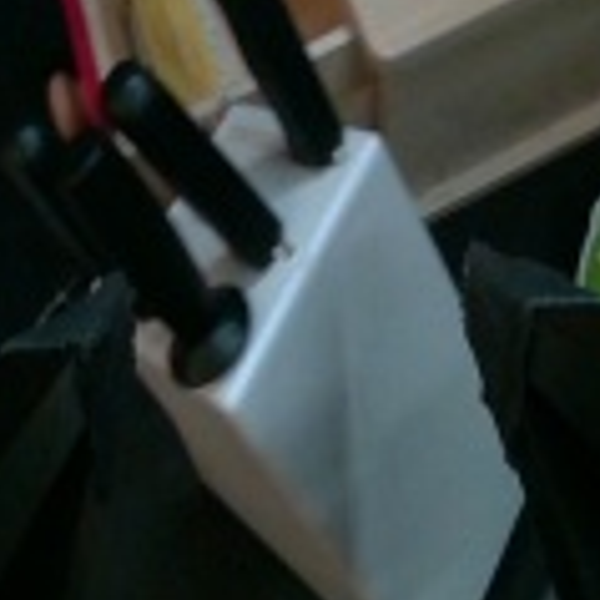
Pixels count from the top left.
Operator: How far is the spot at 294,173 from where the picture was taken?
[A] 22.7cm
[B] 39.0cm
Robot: A
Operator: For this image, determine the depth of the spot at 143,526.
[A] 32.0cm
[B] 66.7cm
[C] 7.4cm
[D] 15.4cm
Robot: A
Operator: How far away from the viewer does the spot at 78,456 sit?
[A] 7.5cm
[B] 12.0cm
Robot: B
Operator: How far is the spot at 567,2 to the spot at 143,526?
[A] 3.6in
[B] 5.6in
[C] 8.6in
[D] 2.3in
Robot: C
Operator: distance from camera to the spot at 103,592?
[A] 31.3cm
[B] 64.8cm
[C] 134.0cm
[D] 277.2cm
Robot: A
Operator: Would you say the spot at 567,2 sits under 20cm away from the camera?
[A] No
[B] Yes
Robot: A
